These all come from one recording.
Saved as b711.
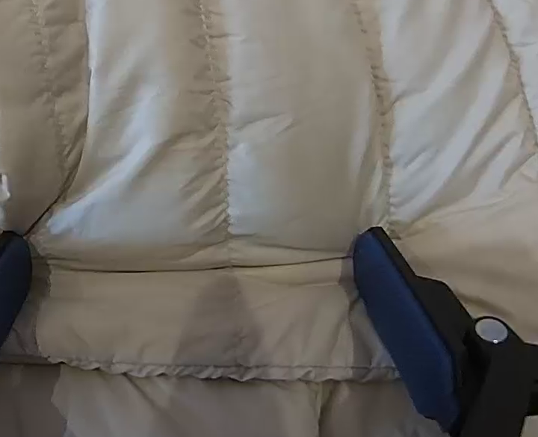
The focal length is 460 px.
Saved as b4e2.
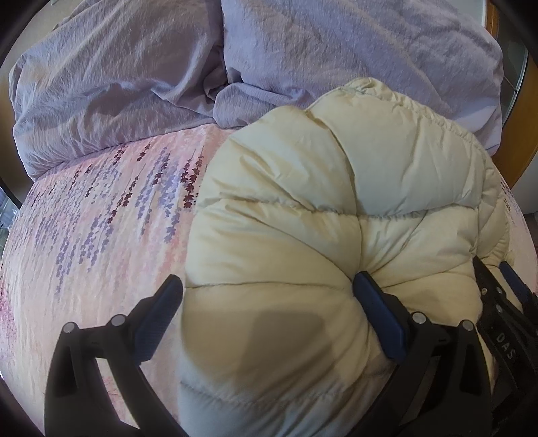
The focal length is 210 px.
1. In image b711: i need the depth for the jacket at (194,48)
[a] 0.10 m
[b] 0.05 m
[a]
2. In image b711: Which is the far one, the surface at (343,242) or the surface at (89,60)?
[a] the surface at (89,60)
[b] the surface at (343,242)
[b]
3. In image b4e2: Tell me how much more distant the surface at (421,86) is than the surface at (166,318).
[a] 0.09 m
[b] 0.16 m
[a]
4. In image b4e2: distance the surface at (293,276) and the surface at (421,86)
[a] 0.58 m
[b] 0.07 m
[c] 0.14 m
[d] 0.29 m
[d]
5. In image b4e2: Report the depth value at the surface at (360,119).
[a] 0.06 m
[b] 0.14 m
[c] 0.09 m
[c]
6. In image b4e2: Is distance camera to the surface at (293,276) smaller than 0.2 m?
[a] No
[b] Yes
[b]
